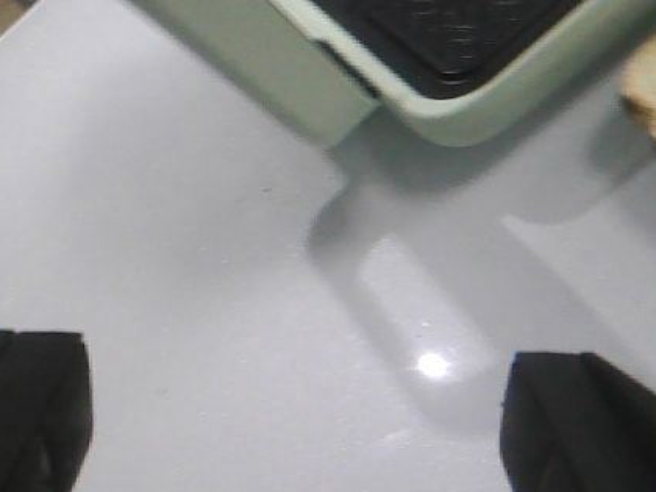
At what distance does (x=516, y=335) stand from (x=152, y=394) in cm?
20.1

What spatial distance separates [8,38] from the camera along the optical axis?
2.542ft

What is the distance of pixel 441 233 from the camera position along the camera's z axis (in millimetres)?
371

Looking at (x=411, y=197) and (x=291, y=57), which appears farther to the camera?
(x=411, y=197)

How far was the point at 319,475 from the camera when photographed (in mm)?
343

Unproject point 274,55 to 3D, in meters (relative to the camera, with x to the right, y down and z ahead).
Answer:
(-0.019, -0.067, 0.266)

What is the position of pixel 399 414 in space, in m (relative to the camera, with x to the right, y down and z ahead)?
(0.031, 0.073, 0.338)

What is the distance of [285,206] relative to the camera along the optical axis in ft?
1.43

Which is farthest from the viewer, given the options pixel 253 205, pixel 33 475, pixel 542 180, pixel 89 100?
pixel 89 100

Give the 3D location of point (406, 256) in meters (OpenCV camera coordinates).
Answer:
(0.038, 0.005, 0.375)

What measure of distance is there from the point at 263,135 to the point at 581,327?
0.24 meters

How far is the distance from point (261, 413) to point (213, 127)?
8.57 inches

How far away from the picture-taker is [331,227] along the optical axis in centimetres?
41.1

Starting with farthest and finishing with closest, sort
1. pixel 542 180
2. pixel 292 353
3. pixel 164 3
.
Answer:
pixel 292 353 > pixel 542 180 > pixel 164 3

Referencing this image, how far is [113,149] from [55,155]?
0.07m

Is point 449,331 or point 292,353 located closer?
point 449,331

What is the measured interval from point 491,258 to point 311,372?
10.1 cm

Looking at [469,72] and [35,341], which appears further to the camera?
[469,72]

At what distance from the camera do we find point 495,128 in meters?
0.34

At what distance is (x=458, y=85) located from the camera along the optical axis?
0.33 meters

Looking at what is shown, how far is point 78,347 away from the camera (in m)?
0.10

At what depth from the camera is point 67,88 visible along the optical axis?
652 mm

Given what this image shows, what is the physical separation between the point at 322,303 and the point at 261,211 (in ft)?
0.28
